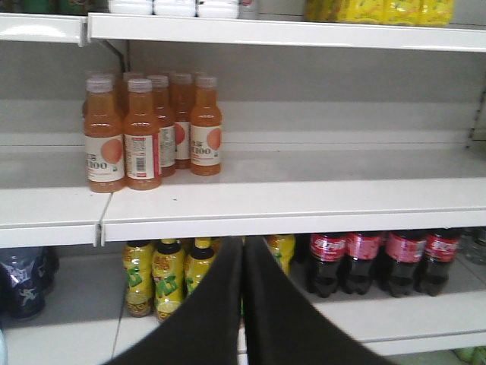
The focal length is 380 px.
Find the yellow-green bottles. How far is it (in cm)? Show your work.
Position in the image: (171, 277)
Edges: (154, 279), (184, 279)
Apparent size = 184 - 154 = 30 px
True size ≈ 5.8 cm
Depth = focal length × true size / apparent size = 380 × 5.8 / 30 = 73.5 cm
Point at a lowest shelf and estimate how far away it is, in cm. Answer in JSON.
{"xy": [425, 315], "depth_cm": 85.2}
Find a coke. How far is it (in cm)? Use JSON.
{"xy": [368, 262], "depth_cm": 86.1}
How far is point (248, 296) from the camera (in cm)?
9.7
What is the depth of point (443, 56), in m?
0.927
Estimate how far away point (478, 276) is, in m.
0.997
